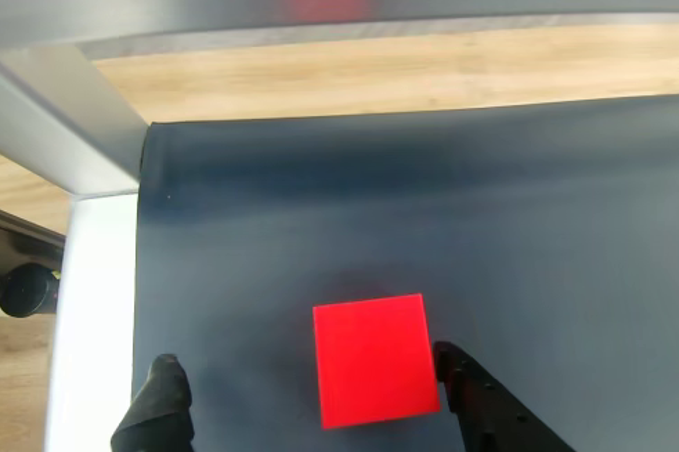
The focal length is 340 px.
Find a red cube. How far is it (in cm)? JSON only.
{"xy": [374, 360], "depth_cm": 8.8}
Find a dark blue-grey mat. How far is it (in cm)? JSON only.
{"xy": [606, 274], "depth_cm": 13.0}
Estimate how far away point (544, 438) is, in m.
0.075
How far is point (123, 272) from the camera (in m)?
0.120
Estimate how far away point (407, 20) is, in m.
0.075
